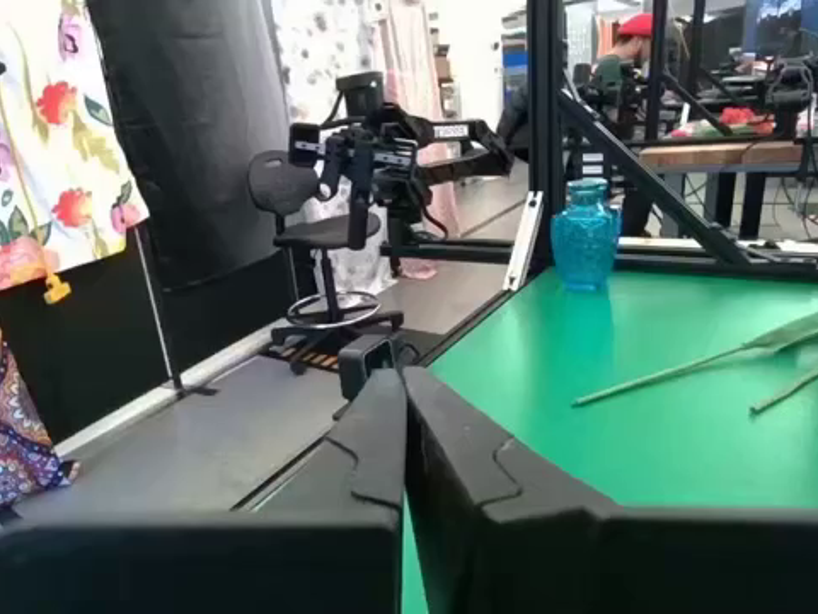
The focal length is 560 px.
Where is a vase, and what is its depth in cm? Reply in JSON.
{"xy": [585, 229], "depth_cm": 66.9}
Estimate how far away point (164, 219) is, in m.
2.07
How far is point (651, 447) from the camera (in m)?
0.39
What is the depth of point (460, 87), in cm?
350.2
